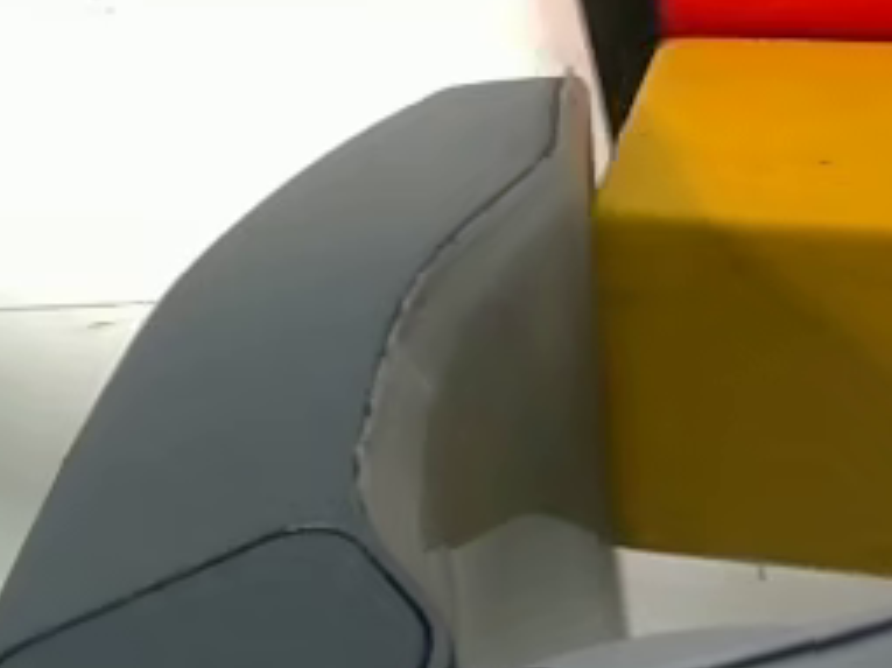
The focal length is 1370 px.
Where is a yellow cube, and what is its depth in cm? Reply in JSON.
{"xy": [827, 215], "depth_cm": 11.6}
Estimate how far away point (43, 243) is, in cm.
24.4
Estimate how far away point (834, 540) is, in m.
0.125
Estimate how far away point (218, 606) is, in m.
0.071
